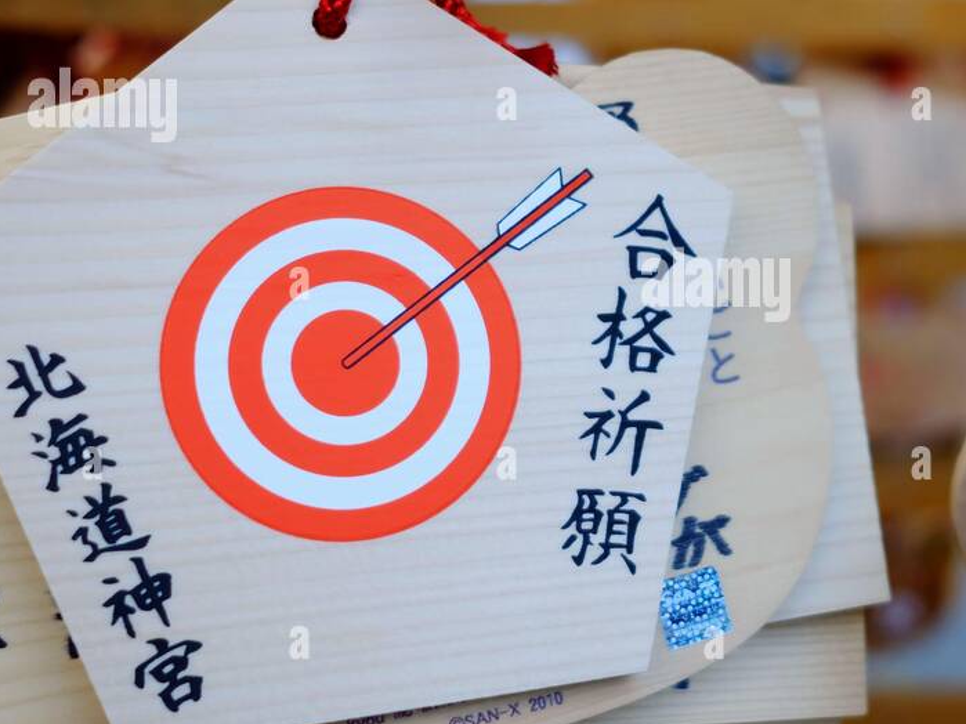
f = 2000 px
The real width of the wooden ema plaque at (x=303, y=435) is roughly 8.5cm.
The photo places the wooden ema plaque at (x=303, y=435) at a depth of 22.2cm.
